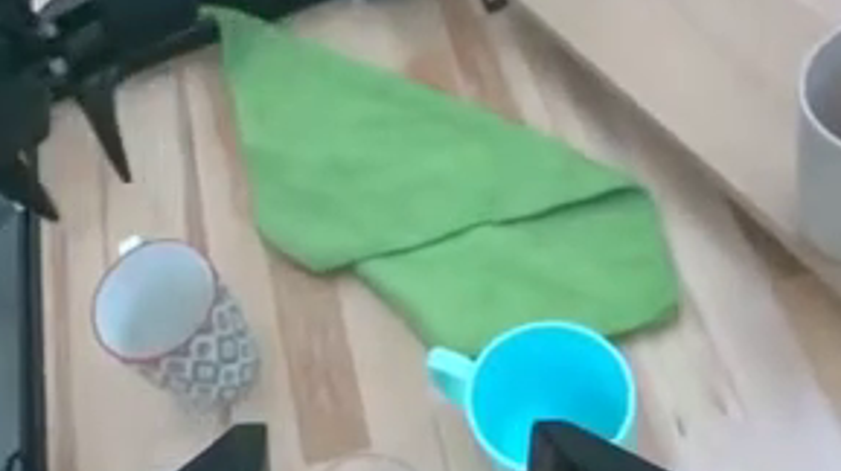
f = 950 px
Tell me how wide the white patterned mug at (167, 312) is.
7.5 centimeters.
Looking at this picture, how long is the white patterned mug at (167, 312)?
11.8 centimeters.
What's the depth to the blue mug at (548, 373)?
53.2 centimeters.
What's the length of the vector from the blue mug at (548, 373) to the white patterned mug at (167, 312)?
23.2 centimeters.
